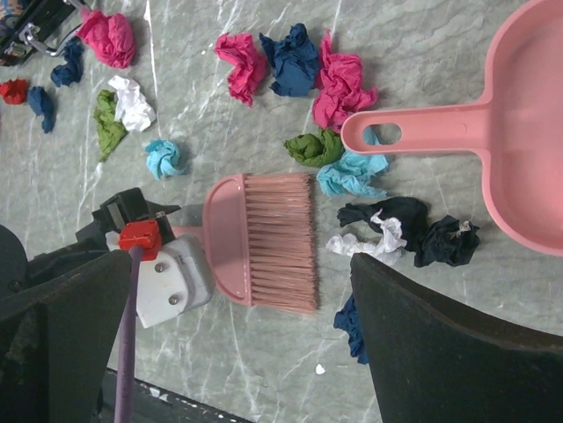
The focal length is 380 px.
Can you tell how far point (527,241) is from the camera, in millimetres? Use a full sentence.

Along the camera's viewing axis, point (527,241) is 211mm out.

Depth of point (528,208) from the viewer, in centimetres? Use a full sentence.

Point (528,208) has a depth from the camera of 23.9cm.

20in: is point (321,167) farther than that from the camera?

No.

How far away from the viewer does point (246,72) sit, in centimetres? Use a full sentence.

The distance from the camera to point (246,72) is 30.7cm.

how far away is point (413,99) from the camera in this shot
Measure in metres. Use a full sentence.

The estimated depth of point (413,99) from the camera is 0.270m.

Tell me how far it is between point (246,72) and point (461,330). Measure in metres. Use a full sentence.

The 3D distance between point (246,72) and point (461,330) comes to 0.275m.

